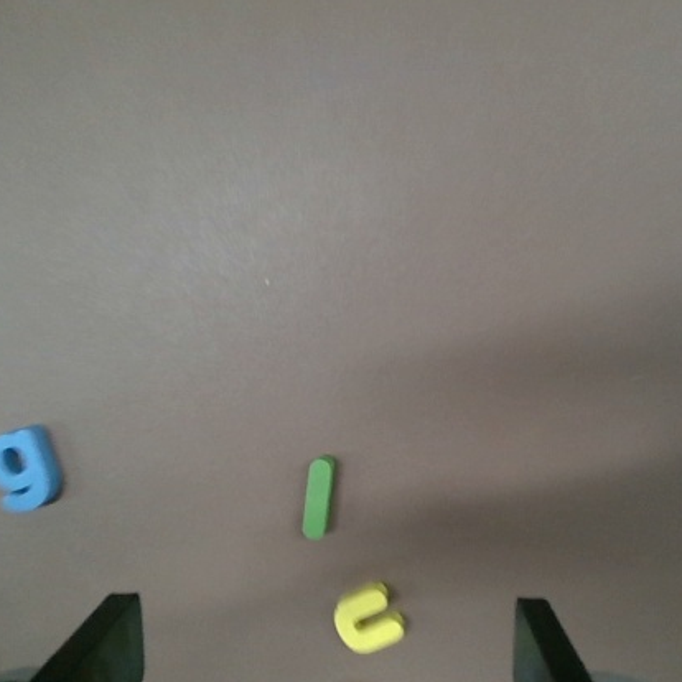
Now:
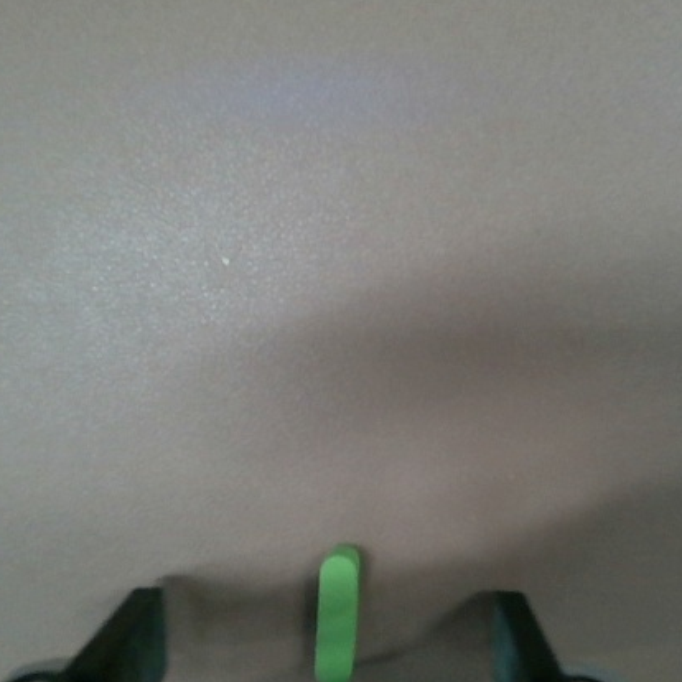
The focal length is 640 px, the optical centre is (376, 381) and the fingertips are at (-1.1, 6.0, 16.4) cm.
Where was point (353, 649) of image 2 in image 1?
[327, 516]
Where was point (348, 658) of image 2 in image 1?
[323, 520]
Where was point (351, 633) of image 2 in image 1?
[326, 507]
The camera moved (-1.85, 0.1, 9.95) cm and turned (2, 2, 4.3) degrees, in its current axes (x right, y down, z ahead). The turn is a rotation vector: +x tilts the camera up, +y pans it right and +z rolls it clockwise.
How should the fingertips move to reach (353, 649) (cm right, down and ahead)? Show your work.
Same point in image 1: (327, 516)
Lens distortion: small
With the camera's turn undone = (327, 516) rotated by (-2, -2, -4.3) degrees = (315, 544)
Shift in y = 544 - 649 = -105 px
Pixels from centre = 544 - 381 = 163 px
Depth = (focal length * move down - pixels from centre * move ahead) / shift = (640 * 0.1 - 163 * 9.95) / (-105) = (64 - 1621.85) / (-105) = -1557.85 / (-105) = 14.8 cm
Right of the camera = (x - centre x) * depth / focal length = (353 - 376) * 14.8 / 640 = -0.5 cm
Down from the camera = (y - centre y) * depth / focal length = (649 - 381) * 14.8 / 640 = 6.2 cm
From the fingertips = (right, down, depth) - fingertips = (-0.5, 6.2, 14.8) - (-1.1, 6.0, 16.4) = (0.6, 0.2, -1.6) cm
Would closing now pinch that exact spot? yes
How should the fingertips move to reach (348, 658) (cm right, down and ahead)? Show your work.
Same point in image 1: (323, 520)
Lens distortion: small
With the camera's turn undone = (323, 520) rotated by (-2, -2, -4.3) degrees = (311, 549)
Shift in y = 549 - 658 = -109 px
Pixels from centre = 549 - 381 = 168 px
Depth = (focal length * move down - pixels from centre * move ahead) / shift = (640 * 0.1 - 168 * 9.95) / (-109) = (64 - 1671.6) / (-109) = -1607.6 / (-109) = 14.7 cm
Right of the camera = (x - centre x) * depth / focal length = (348 - 376) * 14.7 / 640 = -0.6 cm
Down from the camera = (y - centre y) * depth / focal length = (658 - 381) * 14.7 / 640 = 6.4 cm
From the fingertips = (right, down, depth) - fingertips = (-0.6, 6.4, 14.7) - (-1.1, 6.0, 16.4) = (0.5, 0.4, -1.7) cm
Would closing now pinch that exact spot? yes
